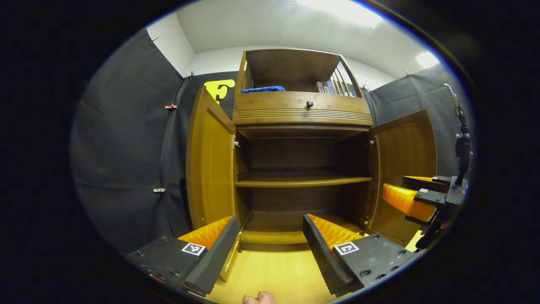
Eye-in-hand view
If you measured from the camera, how much farther would the brown wooden shoe cabinet near [302, 114] be than the spot at pixel [225, 196]?
(1) 11 mm
(2) 108 mm
(3) 50 mm
(4) 23 mm
2
depth from camera for the blue cloth near [264, 89]
(1) 544 mm
(2) 1033 mm
(3) 3724 mm
(4) 1961 mm
1
Tell me the distance from the camera to the spot at pixel [361, 169].
(1) 1325 mm
(2) 336 mm
(3) 531 mm
(4) 839 mm
3
How far does the camera sit from the spot at pixel [164, 139]?
(1) 524 mm
(2) 806 mm
(3) 341 mm
2
I need to know if the spot at pixel [292, 113] is closer than 200 mm to the camera.
(1) Yes
(2) No
2
